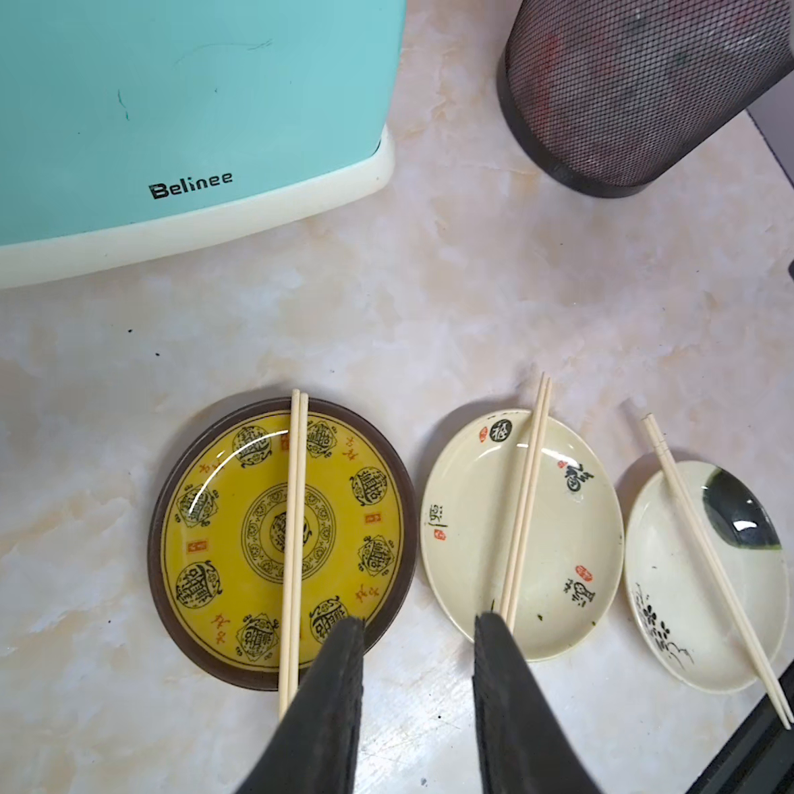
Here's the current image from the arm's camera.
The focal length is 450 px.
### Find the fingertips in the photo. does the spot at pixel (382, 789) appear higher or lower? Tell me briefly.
The spot at pixel (382, 789) is lower in the photo.

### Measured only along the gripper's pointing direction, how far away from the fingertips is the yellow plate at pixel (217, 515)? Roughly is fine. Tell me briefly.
Approx. 14 centimeters.

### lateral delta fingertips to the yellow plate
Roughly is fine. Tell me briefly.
Should be 11 centimeters to the left.

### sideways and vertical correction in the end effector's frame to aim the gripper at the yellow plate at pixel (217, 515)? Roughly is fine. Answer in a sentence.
It's 11 centimeters to the left and 9 centimeters down.

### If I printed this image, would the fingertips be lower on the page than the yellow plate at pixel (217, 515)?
Yes.

